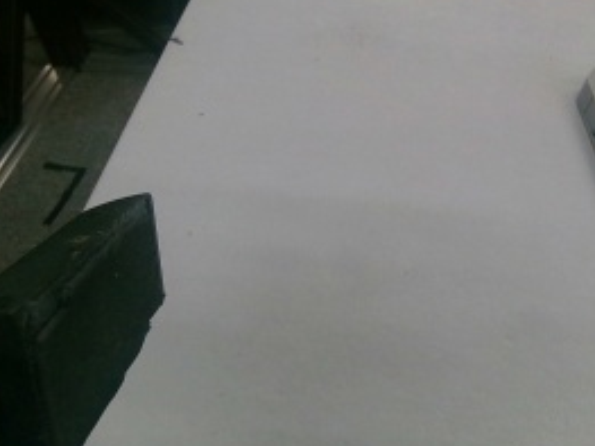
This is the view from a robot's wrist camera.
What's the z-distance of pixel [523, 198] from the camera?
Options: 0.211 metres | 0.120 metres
0.211 metres
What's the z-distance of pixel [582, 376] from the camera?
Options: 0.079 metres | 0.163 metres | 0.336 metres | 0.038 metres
0.163 metres
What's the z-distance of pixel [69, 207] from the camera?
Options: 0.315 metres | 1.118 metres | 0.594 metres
1.118 metres
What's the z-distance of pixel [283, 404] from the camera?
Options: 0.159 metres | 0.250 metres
0.159 metres
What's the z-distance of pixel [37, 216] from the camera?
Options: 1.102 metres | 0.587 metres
1.102 metres
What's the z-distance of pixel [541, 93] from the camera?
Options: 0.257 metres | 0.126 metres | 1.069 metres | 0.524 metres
0.257 metres
